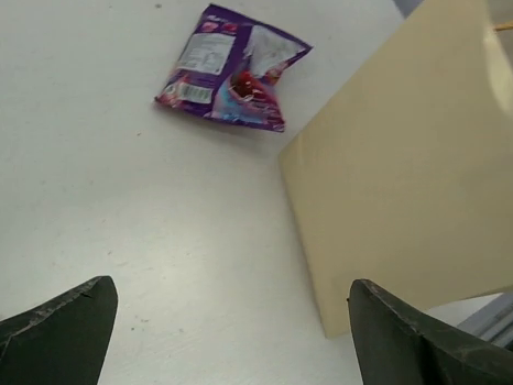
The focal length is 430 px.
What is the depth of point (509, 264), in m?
0.257
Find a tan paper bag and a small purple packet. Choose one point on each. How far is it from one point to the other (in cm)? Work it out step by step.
Tan paper bag: pixel (432, 190), depth ≈ 28.6 cm
Small purple packet: pixel (236, 56), depth ≈ 45.8 cm
Offset across the image ≈ 21.0 cm
Depth offset = 45.8 − 28.6 = 17.2 cm
Total distance = √(offset across the image² + depth offset²) = √(21.0² + 17.2²) = 27.1 cm
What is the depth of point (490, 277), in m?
0.272
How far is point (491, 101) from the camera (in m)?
0.239
